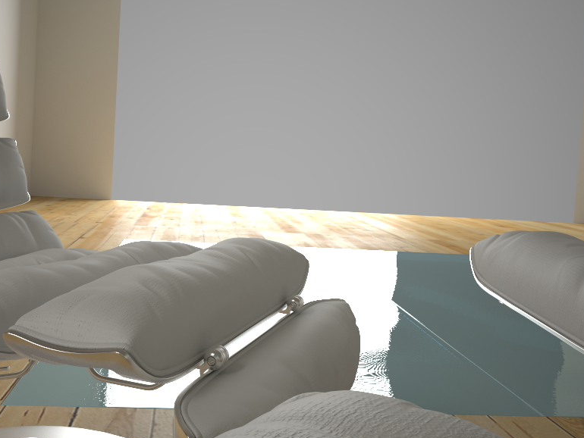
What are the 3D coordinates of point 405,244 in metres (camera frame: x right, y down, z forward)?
(0.71, 0.16, 4.27)

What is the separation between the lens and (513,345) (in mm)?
2026

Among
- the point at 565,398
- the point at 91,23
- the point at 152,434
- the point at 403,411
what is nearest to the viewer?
the point at 403,411

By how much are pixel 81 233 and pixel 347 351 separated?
3.15 metres

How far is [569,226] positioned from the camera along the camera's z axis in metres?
6.51

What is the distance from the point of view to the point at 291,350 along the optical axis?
0.77m

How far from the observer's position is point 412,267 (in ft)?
11.1

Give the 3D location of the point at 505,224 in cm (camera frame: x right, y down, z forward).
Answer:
(193, 5, 622)

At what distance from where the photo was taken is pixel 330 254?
11.8 feet

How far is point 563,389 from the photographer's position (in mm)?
1653

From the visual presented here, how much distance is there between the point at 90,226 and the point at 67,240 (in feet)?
2.07

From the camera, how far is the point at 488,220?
653 cm

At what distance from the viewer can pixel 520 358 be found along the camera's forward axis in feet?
6.23

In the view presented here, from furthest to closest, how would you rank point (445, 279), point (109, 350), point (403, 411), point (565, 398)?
point (445, 279) → point (565, 398) → point (109, 350) → point (403, 411)

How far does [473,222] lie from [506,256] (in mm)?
5530

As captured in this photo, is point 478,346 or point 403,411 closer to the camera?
point 403,411

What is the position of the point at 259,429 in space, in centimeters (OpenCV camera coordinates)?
(-1, 6, 21)

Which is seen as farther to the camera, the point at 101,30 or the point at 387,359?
the point at 101,30

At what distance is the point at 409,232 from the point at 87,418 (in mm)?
3968

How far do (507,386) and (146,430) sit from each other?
878 millimetres

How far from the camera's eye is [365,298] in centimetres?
255

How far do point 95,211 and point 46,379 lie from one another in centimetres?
372

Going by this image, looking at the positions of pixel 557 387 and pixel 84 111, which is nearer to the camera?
pixel 557 387
